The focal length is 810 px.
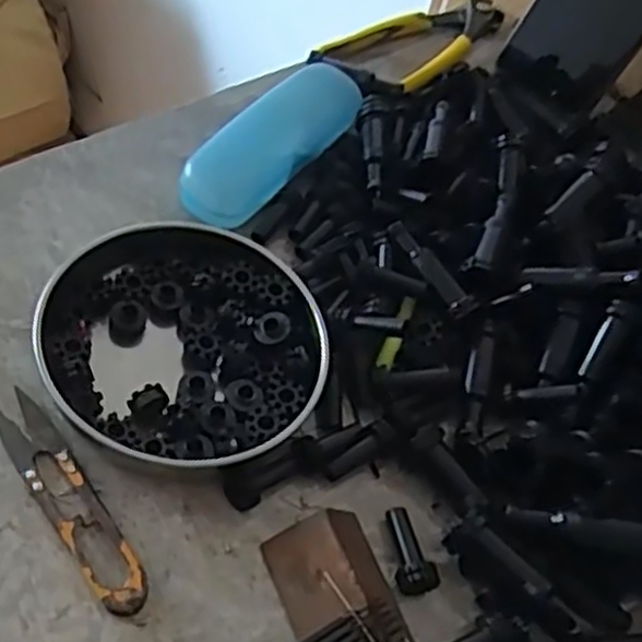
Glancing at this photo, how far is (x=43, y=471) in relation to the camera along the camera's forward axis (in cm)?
35.4

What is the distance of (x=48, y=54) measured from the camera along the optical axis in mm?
1283

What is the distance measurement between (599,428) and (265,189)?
0.219 m

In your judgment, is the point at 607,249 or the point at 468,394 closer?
the point at 468,394

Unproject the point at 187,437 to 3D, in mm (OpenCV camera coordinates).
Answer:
(-64, 55, 376)

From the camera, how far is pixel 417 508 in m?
0.403

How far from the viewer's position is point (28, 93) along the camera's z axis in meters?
1.257

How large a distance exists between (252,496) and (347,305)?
0.128 metres

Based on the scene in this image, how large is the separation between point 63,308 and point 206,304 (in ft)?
0.244

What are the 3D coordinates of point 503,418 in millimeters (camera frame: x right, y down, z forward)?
(90, 50, 431)

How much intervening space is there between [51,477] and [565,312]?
0.929 feet

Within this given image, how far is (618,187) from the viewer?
52.0 centimetres

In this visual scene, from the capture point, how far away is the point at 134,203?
473 mm

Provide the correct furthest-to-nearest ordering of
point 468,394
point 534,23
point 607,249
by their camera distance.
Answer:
1. point 534,23
2. point 607,249
3. point 468,394

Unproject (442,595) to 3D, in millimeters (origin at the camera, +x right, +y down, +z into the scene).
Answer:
(53, 124, 377)

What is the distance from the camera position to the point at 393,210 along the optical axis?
0.499 metres

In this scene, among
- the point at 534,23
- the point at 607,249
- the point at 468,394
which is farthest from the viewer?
the point at 534,23

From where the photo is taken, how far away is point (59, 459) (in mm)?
358

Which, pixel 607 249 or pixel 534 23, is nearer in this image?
pixel 607 249

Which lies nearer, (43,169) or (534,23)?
(43,169)

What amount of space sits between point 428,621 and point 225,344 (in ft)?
0.522

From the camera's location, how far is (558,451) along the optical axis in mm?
394

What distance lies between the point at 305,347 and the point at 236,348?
35 millimetres
